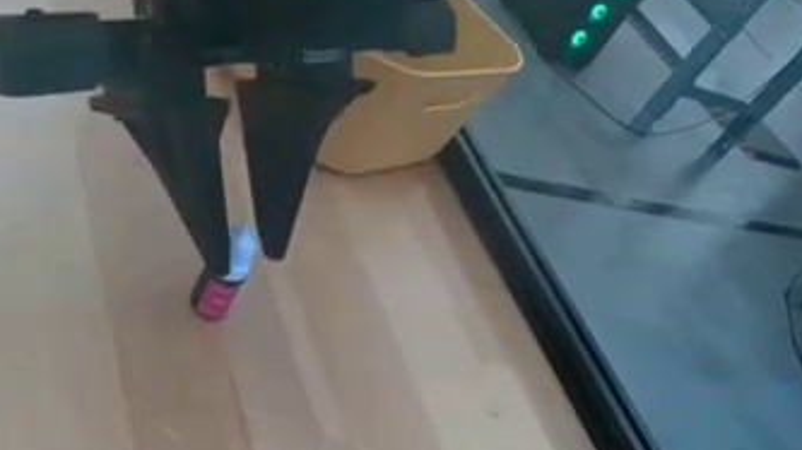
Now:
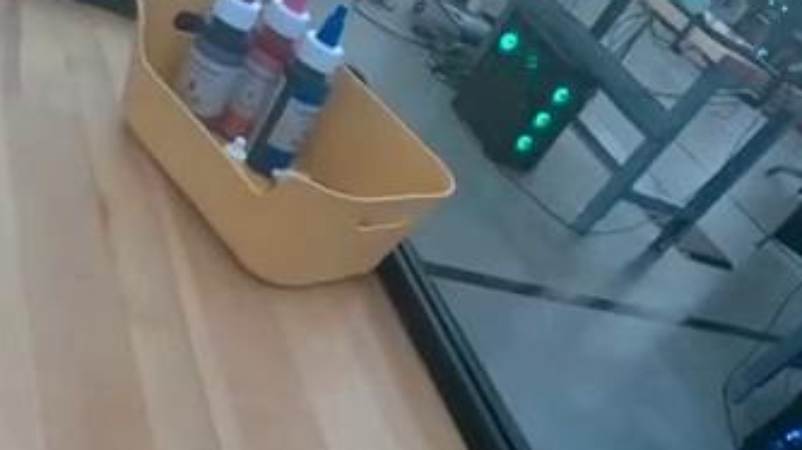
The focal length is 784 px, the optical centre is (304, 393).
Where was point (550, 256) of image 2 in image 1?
[604, 159]
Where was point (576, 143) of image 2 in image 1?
[635, 36]
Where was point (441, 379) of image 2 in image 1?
[509, 269]
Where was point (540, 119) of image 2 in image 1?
[597, 11]
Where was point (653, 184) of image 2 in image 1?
[717, 78]
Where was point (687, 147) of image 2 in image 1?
[755, 37]
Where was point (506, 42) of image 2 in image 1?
out of view
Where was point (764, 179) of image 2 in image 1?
out of view
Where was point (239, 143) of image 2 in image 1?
hidden
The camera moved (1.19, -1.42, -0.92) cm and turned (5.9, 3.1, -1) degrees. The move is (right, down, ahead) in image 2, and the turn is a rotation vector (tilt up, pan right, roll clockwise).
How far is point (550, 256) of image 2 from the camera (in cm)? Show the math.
In image 1: (604, 159)
Lens distortion: small
With the camera's turn undone = (604, 159) rotated by (-5.9, -3.1, 1) degrees = (553, 253)
Disparity in x = 553 - 550 = 3 px, too small to triangulate
Estimated depth ~ 304.7 cm
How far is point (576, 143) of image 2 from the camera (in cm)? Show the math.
In image 1: (635, 36)
Lens distortion: small
With the camera's turn undone = (635, 36) rotated by (-5.9, -3.1, 1) degrees = (579, 141)
Disparity in x = 579 - 576 = 3 px, too small to triangulate
Estimated depth ~ 363.0 cm
